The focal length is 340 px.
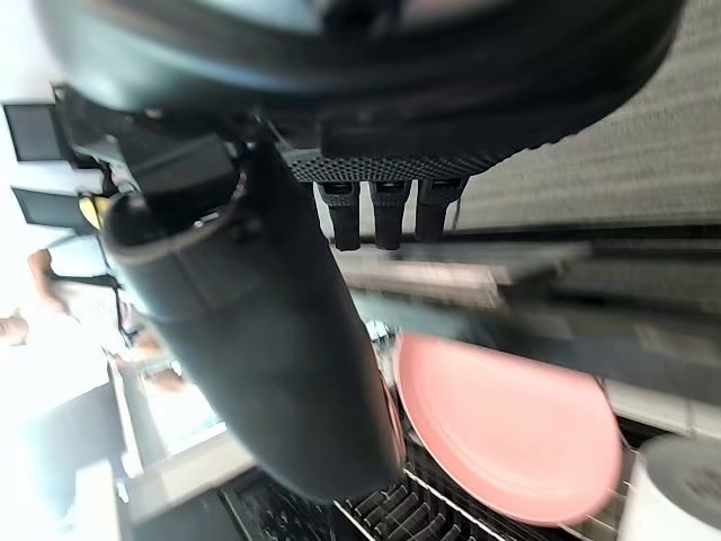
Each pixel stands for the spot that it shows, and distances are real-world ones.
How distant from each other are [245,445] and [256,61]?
0.060m

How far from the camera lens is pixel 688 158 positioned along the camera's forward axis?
6.65 inches

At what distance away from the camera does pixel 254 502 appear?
17.97 inches

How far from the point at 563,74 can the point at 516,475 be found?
340 mm

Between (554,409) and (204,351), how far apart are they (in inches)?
11.40

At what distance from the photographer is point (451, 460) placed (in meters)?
0.323

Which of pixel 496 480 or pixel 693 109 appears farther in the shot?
pixel 496 480

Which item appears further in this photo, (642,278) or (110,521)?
(110,521)

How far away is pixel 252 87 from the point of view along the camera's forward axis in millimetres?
44

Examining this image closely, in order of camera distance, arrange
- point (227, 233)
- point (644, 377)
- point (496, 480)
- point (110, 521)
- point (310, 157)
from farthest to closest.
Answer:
point (110, 521) → point (496, 480) → point (644, 377) → point (310, 157) → point (227, 233)

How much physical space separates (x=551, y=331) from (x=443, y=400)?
0.246 m

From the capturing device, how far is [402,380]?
335 millimetres

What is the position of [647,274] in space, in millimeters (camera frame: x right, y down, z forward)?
(100, 0, 119)

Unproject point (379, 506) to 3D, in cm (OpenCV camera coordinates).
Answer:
(2.0, 30.5, 44.6)

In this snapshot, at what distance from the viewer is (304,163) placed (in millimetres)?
76

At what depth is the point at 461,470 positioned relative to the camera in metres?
0.318

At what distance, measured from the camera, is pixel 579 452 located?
0.254 metres

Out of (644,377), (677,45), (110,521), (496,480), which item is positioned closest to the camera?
(644,377)

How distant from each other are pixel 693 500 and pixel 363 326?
0.226 m

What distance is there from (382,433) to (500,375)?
258 millimetres

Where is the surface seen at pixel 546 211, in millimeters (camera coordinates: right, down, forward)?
(121, -42, 224)

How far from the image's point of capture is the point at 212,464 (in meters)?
0.526

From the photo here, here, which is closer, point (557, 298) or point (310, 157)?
point (310, 157)
